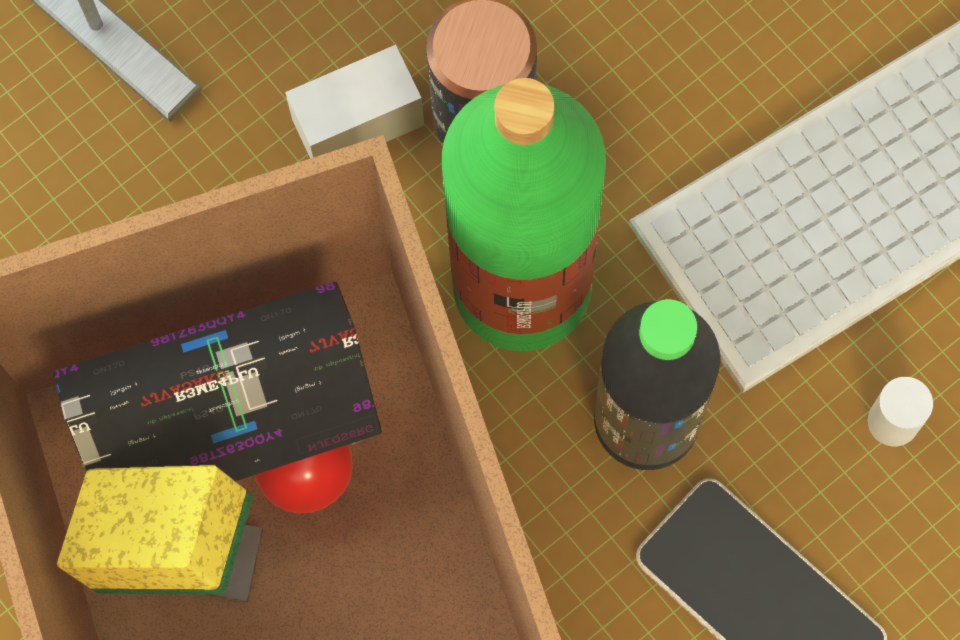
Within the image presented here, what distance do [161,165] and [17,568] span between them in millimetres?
372

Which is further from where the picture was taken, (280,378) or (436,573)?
(436,573)

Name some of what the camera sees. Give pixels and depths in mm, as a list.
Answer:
- box (227,391): 1296 mm
- bottle (523,212): 1210 mm

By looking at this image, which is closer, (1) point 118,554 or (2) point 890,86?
(1) point 118,554

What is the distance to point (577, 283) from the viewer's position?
135.2 centimetres

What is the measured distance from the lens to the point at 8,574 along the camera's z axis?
1191 mm

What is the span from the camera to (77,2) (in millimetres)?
1503

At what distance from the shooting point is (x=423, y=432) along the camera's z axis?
1.431 metres

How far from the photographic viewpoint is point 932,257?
1.445 metres

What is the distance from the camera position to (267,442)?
4.370 feet

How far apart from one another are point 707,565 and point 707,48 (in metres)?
0.341

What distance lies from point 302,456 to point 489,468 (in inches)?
7.15

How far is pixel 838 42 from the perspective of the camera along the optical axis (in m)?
1.501

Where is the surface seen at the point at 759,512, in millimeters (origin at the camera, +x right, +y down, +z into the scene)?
(172, 118, 1417)

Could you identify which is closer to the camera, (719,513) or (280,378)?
(280,378)

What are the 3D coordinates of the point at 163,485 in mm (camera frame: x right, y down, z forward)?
(-173, 91, 1263)

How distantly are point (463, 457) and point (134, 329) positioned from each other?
21.7cm

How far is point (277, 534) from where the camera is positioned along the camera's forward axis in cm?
141.5
